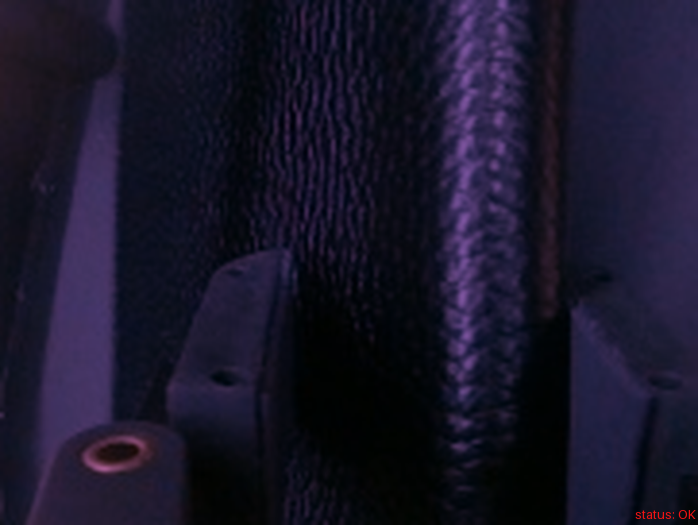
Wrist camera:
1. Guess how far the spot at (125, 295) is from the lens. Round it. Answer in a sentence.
In this image, the depth of the spot at (125, 295) is roughly 17 cm.
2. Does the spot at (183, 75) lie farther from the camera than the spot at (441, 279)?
Yes.
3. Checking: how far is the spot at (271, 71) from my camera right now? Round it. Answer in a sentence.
The estimated depth of the spot at (271, 71) from the camera is 12 cm.
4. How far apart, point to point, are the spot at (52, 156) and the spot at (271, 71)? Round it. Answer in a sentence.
The actual distance between the spot at (52, 156) and the spot at (271, 71) is close to 8 cm.
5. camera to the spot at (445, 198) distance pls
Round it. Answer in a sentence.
From where the picture was taken, the spot at (445, 198) is about 9 cm away.
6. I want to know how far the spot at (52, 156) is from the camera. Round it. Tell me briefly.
The spot at (52, 156) sits 18 cm from the camera.
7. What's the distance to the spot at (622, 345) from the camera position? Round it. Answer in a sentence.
In this image, the depth of the spot at (622, 345) is roughly 8 cm.
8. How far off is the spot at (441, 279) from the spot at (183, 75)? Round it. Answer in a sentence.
Taking depth into account, the spot at (183, 75) and the spot at (441, 279) are 8 cm apart.
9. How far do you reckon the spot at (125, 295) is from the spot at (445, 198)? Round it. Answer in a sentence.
distance from the spot at (125, 295) to the spot at (445, 198) is roughly 9 cm
